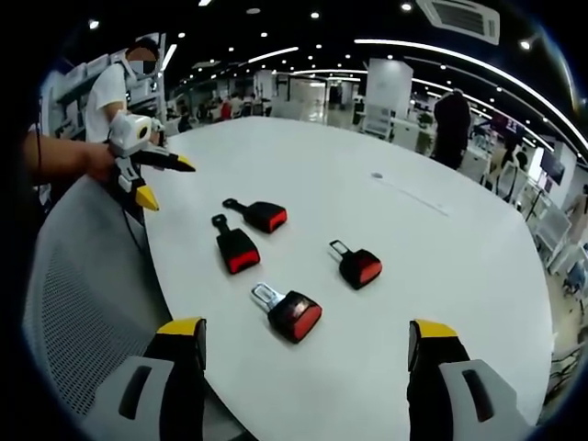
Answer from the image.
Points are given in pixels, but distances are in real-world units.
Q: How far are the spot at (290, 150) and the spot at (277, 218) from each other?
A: About 502 mm apart.
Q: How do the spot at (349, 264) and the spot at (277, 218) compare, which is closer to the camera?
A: The closer one is the spot at (349, 264).
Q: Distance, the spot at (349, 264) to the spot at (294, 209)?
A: 188 mm or so.
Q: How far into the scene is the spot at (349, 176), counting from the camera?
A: Its depth is about 558 mm.
